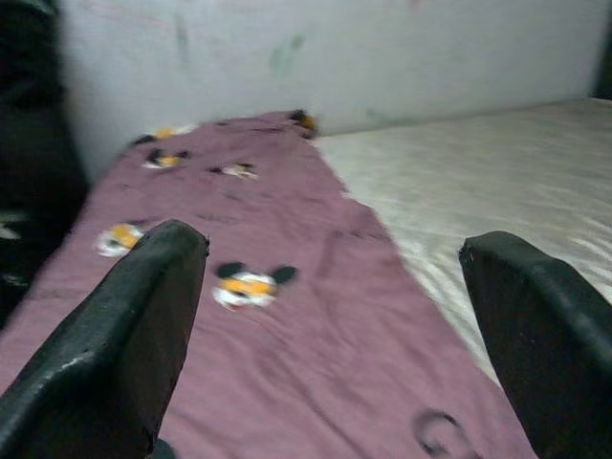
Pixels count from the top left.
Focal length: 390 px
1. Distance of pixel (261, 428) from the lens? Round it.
39 centimetres.
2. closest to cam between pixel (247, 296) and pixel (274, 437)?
Pixel (274, 437).
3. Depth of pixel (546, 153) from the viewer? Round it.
103 centimetres.
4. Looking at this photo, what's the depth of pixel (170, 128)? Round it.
124 centimetres.
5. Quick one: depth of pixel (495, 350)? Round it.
9 centimetres.
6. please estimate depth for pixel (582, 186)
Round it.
84 centimetres.
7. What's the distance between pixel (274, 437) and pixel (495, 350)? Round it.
36 centimetres.
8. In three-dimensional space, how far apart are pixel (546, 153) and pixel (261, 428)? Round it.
102 centimetres.
